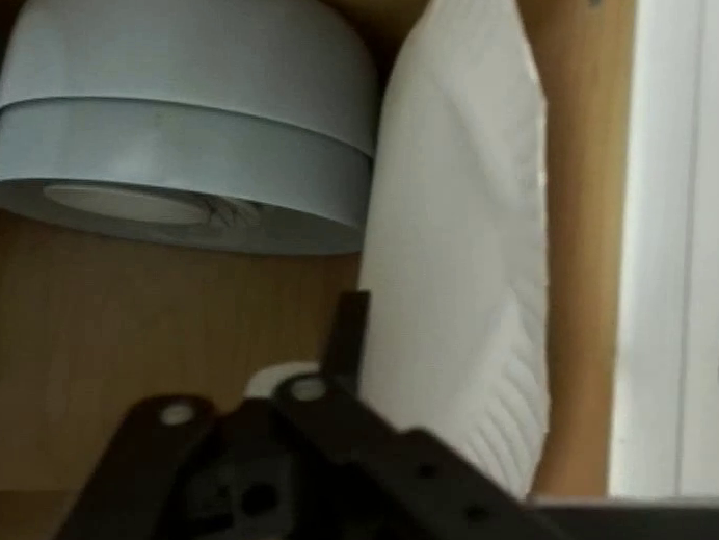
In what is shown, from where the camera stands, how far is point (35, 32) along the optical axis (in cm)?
31.5

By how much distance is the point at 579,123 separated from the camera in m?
0.20

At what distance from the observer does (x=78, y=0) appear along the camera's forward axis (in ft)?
1.02

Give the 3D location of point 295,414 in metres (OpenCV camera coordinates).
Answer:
(-0.009, 0.021, 0.112)

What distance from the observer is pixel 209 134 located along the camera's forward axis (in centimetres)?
29.6

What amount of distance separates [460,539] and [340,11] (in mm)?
313

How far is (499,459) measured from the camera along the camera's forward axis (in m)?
0.19

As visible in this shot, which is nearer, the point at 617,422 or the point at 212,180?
the point at 617,422

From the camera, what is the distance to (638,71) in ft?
0.59

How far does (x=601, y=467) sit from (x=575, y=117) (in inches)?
3.65

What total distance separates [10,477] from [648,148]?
1.349ft

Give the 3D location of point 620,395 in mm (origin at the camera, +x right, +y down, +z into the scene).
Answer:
(62, 30, 178)

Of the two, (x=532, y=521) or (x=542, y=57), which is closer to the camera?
(x=532, y=521)

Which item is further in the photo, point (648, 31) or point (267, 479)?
point (648, 31)

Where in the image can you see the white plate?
[453, 207]

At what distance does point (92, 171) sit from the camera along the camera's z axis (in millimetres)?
293

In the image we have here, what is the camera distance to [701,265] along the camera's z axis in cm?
17.8

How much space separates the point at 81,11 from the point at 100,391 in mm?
242
